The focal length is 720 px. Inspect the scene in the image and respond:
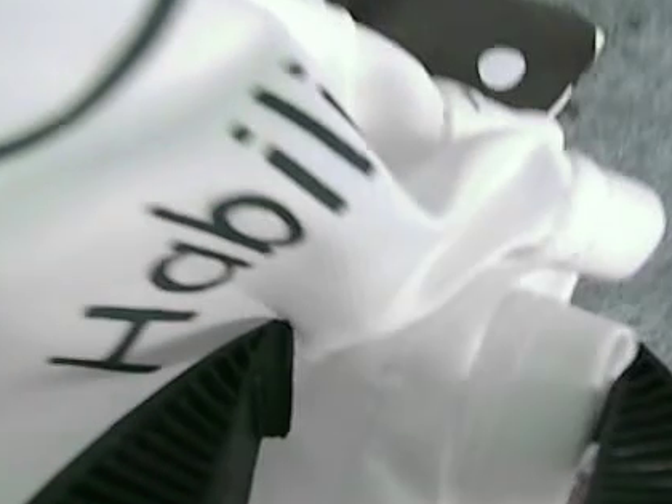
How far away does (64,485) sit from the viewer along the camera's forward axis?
0.286ft

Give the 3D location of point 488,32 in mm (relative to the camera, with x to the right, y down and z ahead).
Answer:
(32, -46, 149)

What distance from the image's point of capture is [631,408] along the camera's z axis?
10.1 cm

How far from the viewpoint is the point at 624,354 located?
0.112 m

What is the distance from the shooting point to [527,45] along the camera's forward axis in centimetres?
15.2

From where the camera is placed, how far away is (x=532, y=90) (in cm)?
15.6

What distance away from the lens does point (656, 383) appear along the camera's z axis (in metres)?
0.105

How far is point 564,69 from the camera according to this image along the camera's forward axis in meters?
0.156

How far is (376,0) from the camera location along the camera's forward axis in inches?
5.64

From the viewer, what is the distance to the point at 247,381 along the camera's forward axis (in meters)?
0.111

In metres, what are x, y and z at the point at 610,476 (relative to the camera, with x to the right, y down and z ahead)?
(0.034, 0.027, 0.091)

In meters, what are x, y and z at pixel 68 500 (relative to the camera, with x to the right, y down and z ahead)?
(-0.030, 0.028, 0.086)
